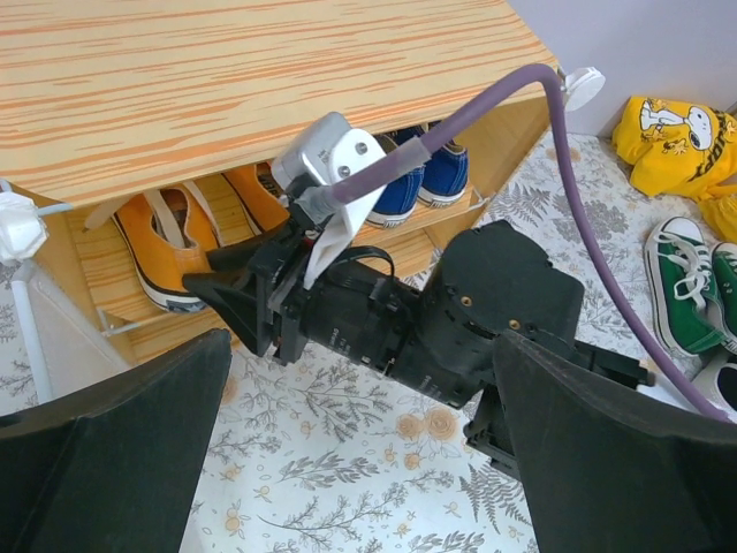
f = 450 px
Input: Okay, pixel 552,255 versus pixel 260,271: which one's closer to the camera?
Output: pixel 260,271
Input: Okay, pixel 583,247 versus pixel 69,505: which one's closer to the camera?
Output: pixel 69,505
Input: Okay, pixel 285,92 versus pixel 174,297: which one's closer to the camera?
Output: pixel 285,92
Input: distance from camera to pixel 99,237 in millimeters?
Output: 385 mm
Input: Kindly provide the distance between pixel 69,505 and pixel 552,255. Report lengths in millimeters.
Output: 714 mm
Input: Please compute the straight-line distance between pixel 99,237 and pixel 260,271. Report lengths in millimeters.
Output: 236 mm
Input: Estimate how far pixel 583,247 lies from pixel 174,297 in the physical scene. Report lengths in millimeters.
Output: 627 mm
